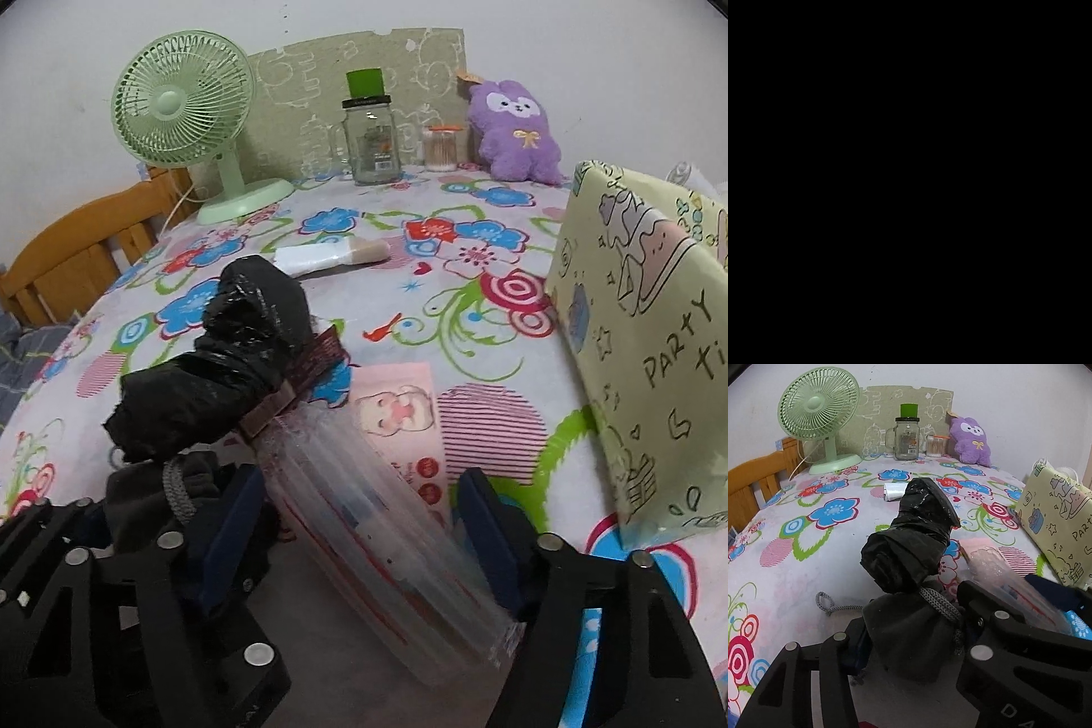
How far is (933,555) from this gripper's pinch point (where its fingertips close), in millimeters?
48

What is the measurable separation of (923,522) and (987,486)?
0.302 m

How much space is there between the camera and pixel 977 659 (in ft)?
0.139

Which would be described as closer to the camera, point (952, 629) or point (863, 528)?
point (952, 629)

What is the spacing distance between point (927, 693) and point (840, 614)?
8.7cm

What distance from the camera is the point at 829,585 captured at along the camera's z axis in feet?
0.461

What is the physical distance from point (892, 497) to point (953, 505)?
0.094 metres

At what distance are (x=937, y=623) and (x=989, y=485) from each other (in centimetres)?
36.7

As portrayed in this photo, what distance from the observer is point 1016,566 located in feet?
0.532

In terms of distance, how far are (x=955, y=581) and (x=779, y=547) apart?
0.218 m

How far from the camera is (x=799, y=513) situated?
0.244 meters

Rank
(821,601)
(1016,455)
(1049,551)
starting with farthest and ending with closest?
(1016,455), (1049,551), (821,601)

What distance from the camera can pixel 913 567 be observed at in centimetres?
9.2

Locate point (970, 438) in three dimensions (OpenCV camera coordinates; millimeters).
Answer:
(196, -371, 476)

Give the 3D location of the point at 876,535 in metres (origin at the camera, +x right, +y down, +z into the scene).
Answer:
(-0.019, -0.006, 0.096)

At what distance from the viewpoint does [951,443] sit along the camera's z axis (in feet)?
1.803

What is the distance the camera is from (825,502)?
269 millimetres

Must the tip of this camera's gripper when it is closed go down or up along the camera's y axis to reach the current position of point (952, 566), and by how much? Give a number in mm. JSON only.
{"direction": "up", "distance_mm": 26}

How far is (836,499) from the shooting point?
0.901 ft

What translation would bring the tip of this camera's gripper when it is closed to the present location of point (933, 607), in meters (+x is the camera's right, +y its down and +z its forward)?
(0.007, -0.013, -0.041)

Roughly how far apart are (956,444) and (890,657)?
0.627 m

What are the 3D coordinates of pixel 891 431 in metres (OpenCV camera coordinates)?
(-0.073, -0.425, 0.535)

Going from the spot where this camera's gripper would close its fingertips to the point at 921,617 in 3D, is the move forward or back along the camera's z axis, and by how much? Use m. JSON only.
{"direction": "back", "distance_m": 0.045}

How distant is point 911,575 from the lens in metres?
0.089

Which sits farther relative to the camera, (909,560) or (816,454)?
(816,454)

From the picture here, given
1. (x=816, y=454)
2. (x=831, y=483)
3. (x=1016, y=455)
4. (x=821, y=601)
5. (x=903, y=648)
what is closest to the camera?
(x=903, y=648)
